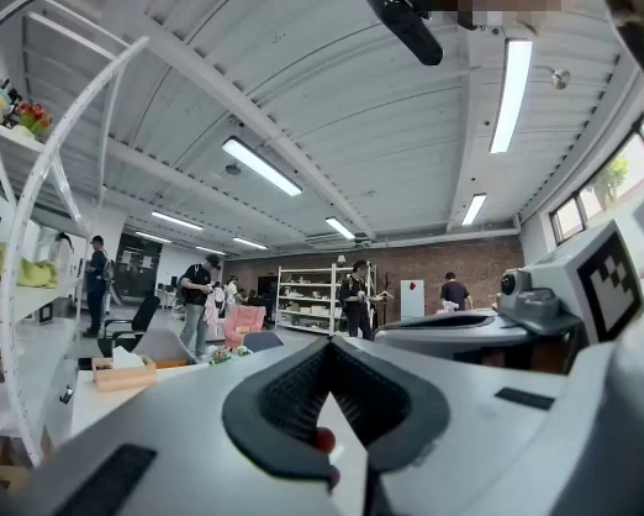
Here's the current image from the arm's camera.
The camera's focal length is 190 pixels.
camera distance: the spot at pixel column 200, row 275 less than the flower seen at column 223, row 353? No
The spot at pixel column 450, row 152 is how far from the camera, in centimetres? Estimated at 195.0 cm.
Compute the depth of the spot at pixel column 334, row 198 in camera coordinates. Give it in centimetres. Looks like 301.2 cm.
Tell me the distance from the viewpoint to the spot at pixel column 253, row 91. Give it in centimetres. 136.6 cm.
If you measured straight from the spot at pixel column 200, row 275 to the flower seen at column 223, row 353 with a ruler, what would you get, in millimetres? Best guess: 2408 mm.
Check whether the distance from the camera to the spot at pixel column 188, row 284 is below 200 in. Yes
